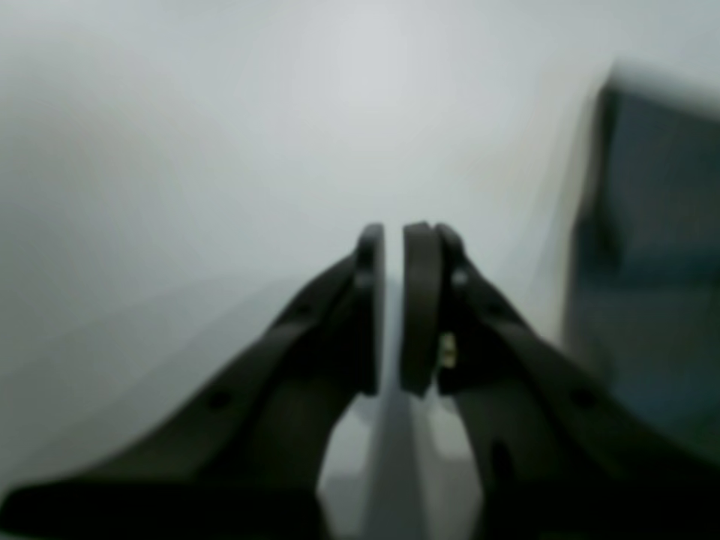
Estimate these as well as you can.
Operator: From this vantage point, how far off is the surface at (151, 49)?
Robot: 5.4 in
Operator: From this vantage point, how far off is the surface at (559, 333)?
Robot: 5.7 in
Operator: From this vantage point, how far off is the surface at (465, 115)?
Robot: 5.6 in
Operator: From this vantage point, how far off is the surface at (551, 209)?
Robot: 5.6 in
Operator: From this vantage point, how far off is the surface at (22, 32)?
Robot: 5.3 in
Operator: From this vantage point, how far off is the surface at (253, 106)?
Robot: 5.4 in
